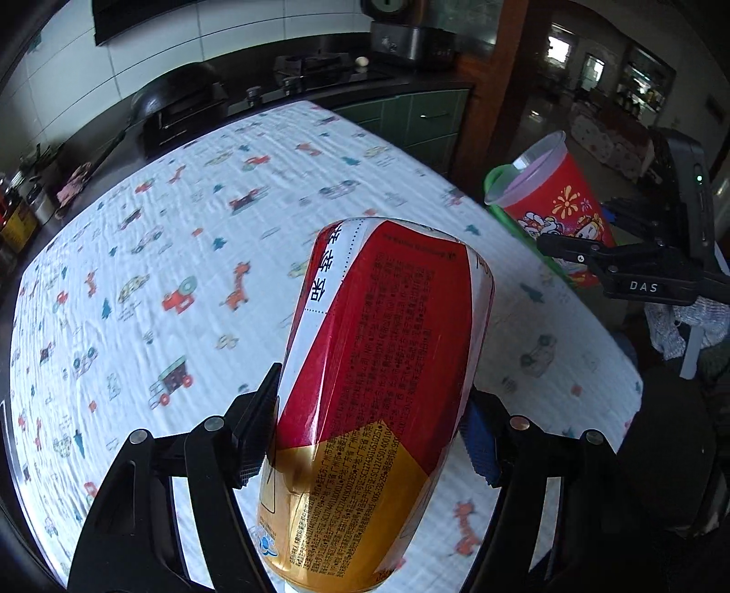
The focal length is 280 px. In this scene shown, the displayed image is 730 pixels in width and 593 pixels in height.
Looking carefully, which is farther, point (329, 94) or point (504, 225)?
point (329, 94)

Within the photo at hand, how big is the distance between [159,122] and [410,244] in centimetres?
80.1

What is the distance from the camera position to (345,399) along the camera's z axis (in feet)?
0.262

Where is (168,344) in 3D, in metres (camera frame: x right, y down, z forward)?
(-0.183, 0.045, 0.209)

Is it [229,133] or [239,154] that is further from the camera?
[229,133]

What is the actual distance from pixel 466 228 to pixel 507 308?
0.105 m

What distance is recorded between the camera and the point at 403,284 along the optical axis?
8.9 centimetres

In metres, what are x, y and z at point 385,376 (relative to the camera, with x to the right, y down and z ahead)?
(0.005, 0.025, 0.083)

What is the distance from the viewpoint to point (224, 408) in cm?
18.6

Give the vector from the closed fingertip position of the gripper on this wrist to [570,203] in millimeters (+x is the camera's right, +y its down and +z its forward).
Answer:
(145, -100, 25)

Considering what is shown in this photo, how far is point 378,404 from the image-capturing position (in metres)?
0.081

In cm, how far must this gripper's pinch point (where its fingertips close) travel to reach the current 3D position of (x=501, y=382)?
14.2

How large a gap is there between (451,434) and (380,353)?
3.9 centimetres

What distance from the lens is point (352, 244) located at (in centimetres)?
9.2

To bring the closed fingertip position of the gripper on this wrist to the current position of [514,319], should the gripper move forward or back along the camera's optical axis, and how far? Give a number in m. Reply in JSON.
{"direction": "forward", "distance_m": 0.110}

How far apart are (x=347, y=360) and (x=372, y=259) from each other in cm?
3.2

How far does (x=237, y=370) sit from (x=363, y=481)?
0.165m

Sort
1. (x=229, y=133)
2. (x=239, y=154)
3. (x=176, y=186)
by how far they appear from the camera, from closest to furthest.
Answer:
1. (x=176, y=186)
2. (x=239, y=154)
3. (x=229, y=133)

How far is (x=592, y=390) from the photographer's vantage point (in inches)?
7.92

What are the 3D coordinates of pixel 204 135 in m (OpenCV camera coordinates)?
(-0.325, -0.316, 0.425)

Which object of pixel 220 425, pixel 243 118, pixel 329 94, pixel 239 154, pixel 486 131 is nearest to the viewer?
pixel 220 425

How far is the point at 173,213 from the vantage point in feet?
0.979

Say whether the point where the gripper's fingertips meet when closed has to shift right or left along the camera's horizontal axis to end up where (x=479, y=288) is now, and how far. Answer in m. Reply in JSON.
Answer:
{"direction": "right", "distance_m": 0.039}

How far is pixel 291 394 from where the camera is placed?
0.281 feet

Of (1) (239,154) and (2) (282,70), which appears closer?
(1) (239,154)

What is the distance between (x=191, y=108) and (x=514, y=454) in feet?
2.894

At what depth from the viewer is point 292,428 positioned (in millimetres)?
82
